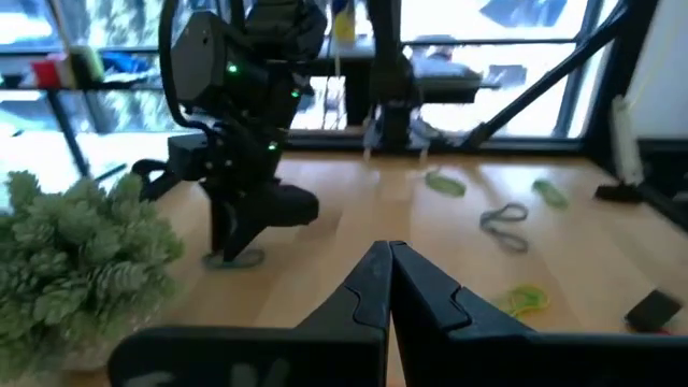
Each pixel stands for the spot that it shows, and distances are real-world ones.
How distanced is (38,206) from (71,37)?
3.531 metres

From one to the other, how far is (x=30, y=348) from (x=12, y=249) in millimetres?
60

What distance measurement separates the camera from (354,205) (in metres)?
0.495

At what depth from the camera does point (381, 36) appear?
22.43 inches

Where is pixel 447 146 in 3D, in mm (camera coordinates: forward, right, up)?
(663, 192, 96)

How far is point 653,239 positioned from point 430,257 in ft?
0.879

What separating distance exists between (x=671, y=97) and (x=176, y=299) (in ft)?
2.793

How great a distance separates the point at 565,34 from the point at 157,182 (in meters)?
2.657

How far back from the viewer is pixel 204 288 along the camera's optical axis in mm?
349

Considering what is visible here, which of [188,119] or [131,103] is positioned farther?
[131,103]

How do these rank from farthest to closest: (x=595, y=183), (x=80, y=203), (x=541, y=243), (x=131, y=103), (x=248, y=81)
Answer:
(x=131, y=103)
(x=595, y=183)
(x=541, y=243)
(x=248, y=81)
(x=80, y=203)

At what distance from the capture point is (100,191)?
246 millimetres

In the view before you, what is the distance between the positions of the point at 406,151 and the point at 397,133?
39 mm

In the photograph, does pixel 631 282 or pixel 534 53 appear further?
pixel 534 53

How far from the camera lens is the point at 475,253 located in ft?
1.279

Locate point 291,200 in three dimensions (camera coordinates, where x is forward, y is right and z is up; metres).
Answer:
(0.324, -0.051, -0.003)

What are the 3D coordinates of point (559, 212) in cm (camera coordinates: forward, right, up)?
(46.5, 28.6, -2.1)

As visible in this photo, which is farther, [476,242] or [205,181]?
[476,242]

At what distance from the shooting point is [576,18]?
87.43 inches

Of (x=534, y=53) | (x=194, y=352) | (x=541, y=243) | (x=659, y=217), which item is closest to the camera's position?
(x=194, y=352)

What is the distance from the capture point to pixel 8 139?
3261 millimetres

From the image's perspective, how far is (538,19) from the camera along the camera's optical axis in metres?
2.235

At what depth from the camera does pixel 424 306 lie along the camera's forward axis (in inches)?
2.73
